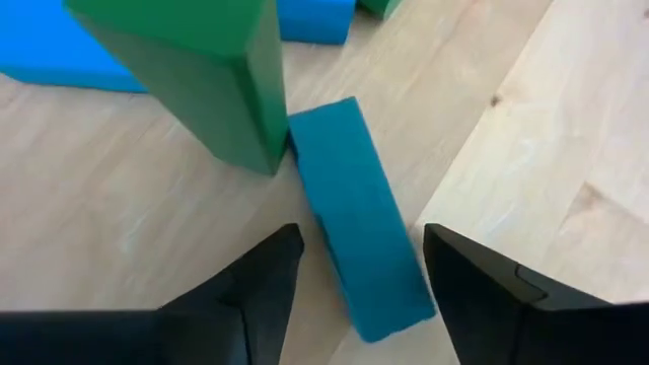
Prompt: Depth estimate for the flat teal bar @ <361, 264>, please. I need it in cm. Leave out the unit.
Response: 9.0

